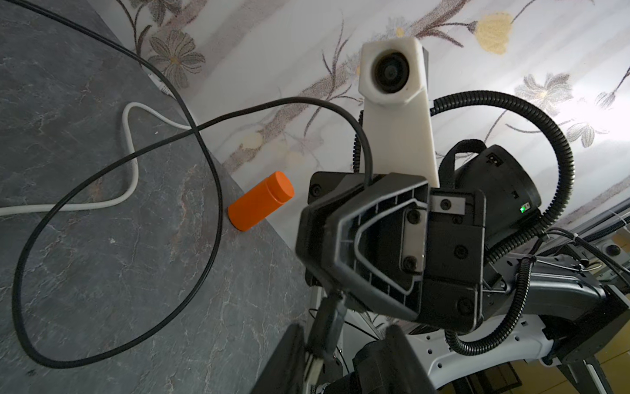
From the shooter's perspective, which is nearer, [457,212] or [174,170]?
[457,212]

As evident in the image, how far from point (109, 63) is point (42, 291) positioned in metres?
0.358

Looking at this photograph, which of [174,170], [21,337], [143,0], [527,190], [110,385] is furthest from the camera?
[143,0]

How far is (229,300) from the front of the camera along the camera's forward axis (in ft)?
1.434

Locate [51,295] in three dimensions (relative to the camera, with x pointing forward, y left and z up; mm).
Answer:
(268, 216, -75)

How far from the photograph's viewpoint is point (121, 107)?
1.482 ft

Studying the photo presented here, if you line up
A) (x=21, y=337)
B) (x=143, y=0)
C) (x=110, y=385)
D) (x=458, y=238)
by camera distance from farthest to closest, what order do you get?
(x=143, y=0), (x=110, y=385), (x=21, y=337), (x=458, y=238)

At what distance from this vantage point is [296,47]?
59.0 centimetres

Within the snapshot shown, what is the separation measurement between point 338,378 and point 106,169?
39.9 cm

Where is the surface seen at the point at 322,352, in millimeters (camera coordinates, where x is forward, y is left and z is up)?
(82, -2, -39)

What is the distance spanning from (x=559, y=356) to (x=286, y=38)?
655mm

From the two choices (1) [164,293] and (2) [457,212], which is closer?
(2) [457,212]

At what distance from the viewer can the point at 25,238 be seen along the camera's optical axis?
0.894 feet

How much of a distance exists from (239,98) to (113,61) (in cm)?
22.1

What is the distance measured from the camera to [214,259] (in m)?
0.452

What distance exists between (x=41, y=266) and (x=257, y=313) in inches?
10.64

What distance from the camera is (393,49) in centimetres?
14.3

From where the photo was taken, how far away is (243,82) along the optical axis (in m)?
0.624

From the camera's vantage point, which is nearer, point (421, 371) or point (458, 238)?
point (421, 371)

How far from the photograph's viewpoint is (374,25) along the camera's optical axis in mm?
561

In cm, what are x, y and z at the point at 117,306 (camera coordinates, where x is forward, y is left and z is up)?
(30.8, 18.9, -9.7)

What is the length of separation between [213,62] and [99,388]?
53.8 centimetres

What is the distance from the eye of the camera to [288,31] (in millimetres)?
579
